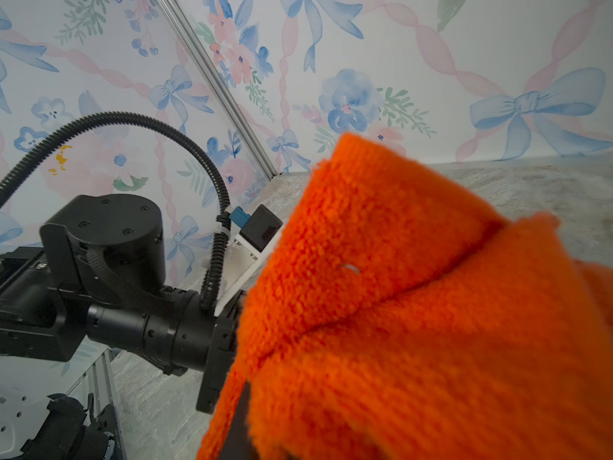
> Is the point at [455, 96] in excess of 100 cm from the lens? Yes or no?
No.
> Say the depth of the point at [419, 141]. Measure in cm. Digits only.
56.4
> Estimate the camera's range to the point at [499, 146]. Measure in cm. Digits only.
49.1
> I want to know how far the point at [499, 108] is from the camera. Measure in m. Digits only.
0.453
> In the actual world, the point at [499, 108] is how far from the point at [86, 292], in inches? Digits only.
23.2
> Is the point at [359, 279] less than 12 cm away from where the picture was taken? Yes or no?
Yes.
